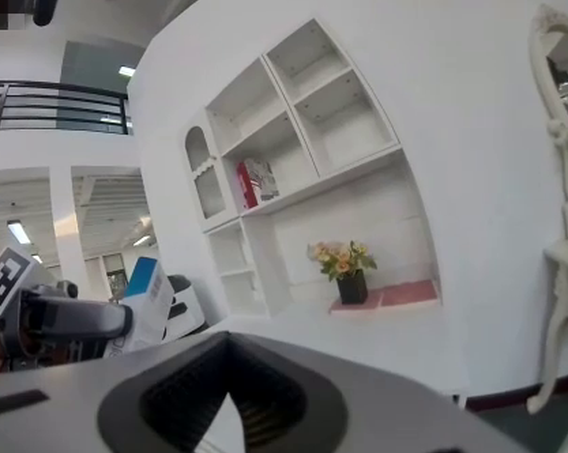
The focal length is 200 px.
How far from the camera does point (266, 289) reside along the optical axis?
944 mm

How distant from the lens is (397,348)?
0.471 metres

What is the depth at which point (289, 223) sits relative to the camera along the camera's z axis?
1.095m

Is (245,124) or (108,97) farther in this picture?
(108,97)

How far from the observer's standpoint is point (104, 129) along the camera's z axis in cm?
178.7

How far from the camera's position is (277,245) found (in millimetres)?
1115

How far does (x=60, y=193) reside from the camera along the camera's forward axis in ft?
3.763

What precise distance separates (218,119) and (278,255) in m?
0.817

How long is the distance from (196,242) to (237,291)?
586mm

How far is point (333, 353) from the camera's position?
0.542 m

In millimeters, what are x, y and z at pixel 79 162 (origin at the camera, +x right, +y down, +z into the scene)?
(-1901, -661, 1332)

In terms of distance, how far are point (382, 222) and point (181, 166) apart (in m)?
1.421

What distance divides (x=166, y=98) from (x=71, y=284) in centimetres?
195.7

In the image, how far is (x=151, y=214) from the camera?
1841 millimetres

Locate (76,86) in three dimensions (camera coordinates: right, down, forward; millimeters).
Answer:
(-2368, -1800, 1433)

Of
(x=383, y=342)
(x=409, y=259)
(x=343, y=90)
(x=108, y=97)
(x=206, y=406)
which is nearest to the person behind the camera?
(x=206, y=406)

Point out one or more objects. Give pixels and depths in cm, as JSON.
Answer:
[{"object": "box", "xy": [143, 295], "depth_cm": 13.1}]

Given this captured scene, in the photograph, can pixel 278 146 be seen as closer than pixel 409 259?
No
